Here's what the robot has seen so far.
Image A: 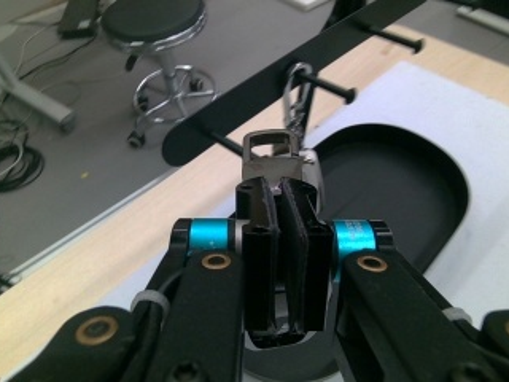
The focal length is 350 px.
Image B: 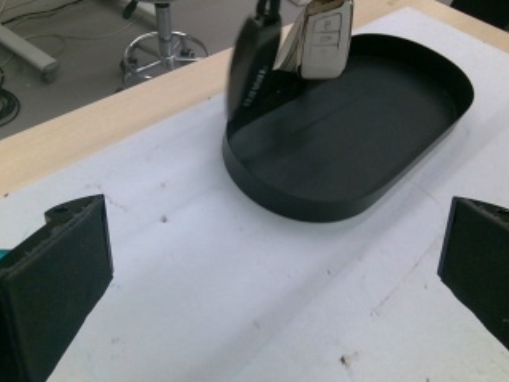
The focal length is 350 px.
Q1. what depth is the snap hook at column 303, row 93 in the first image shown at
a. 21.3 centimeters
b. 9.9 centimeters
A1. a. 21.3 centimeters

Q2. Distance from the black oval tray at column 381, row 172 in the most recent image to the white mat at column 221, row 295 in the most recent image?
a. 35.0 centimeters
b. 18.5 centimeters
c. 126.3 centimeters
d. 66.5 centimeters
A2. b. 18.5 centimeters

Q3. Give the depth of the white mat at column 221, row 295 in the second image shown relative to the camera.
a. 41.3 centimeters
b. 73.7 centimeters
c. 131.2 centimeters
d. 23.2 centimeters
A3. d. 23.2 centimeters

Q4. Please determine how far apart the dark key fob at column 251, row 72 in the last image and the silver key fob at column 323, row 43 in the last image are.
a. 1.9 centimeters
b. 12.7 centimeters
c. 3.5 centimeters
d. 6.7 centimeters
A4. d. 6.7 centimeters

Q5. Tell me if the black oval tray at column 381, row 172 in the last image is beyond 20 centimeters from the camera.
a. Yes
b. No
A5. a. Yes

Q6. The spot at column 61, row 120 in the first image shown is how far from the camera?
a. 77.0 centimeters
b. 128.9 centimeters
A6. b. 128.9 centimeters

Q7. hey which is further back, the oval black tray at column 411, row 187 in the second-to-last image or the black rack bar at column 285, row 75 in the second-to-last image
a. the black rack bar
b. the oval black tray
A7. b. the oval black tray

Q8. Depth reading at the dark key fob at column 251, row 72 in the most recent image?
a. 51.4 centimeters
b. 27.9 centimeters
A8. b. 27.9 centimeters

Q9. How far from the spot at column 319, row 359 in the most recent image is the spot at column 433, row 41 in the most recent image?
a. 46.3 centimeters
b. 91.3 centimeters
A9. a. 46.3 centimeters

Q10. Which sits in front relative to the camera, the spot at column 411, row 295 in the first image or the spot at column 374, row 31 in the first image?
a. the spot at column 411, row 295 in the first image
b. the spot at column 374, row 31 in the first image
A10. a. the spot at column 411, row 295 in the first image

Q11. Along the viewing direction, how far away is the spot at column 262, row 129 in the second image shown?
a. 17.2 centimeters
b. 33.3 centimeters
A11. b. 33.3 centimeters

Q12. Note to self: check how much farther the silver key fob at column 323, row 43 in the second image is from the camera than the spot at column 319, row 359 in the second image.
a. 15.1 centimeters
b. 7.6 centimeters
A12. b. 7.6 centimeters

